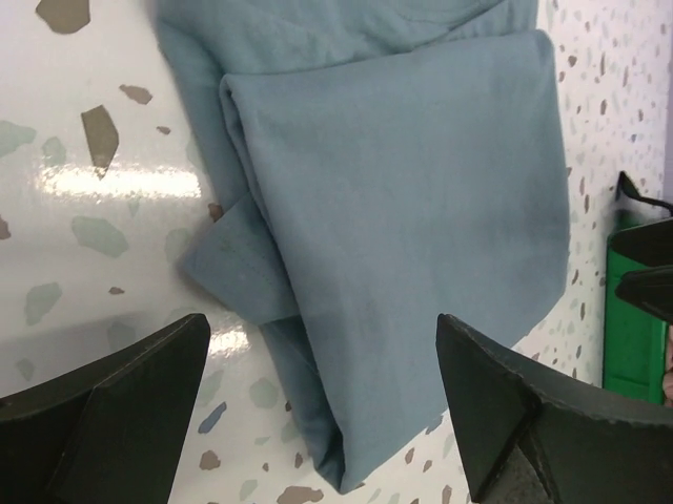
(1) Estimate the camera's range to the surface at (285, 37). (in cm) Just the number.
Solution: 17.5
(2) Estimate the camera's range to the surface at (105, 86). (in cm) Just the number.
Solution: 15.1
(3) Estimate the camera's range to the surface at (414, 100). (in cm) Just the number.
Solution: 21.9
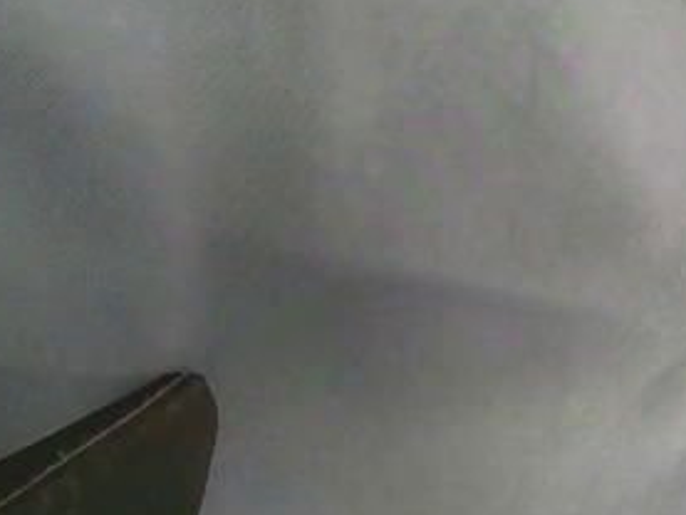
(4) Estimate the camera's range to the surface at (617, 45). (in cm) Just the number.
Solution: 16.3
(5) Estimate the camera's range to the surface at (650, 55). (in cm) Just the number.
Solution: 16.5
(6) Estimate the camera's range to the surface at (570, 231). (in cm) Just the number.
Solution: 17.1
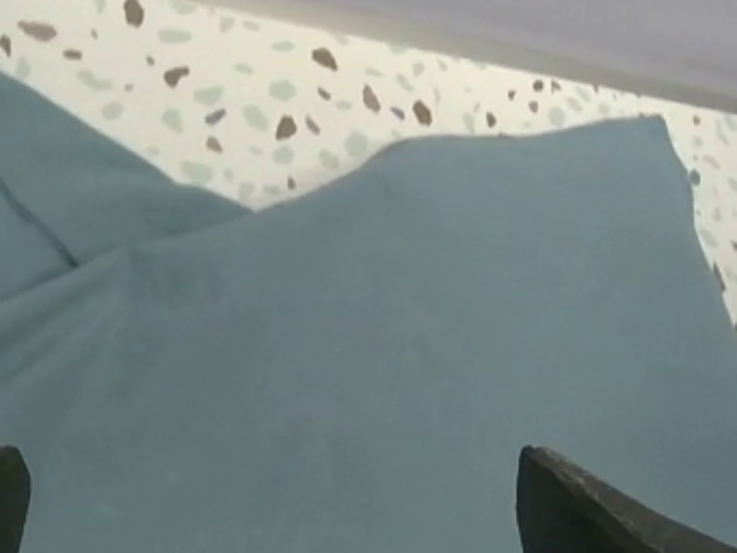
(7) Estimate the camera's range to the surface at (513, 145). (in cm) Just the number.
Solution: 62.6
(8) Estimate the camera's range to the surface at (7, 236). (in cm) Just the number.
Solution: 41.4
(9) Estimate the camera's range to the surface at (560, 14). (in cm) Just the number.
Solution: 66.9
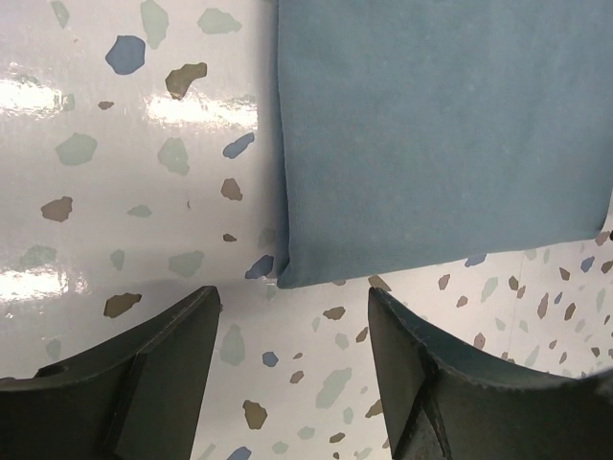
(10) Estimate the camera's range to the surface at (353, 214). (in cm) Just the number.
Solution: 18.7
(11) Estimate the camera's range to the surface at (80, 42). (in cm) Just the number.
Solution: 13.4
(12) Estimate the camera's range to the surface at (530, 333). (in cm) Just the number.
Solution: 28.8
